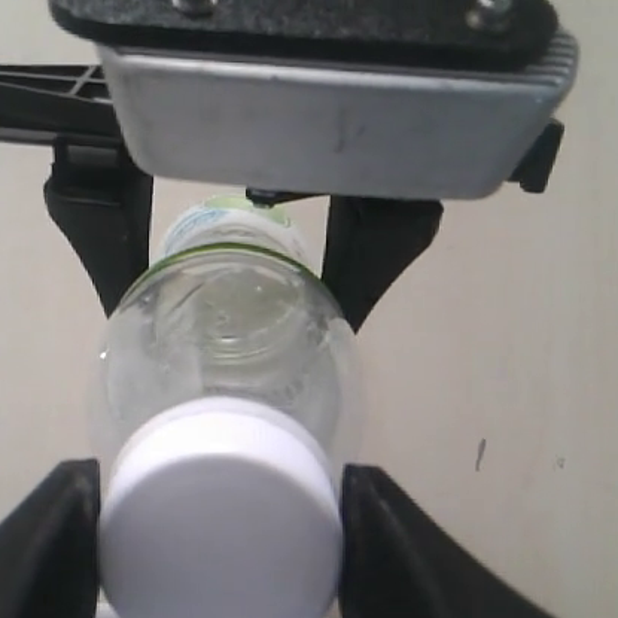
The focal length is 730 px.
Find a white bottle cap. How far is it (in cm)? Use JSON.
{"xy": [219, 523], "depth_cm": 10.5}
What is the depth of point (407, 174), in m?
0.120
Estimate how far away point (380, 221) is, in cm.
19.2
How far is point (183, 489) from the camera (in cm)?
10.5
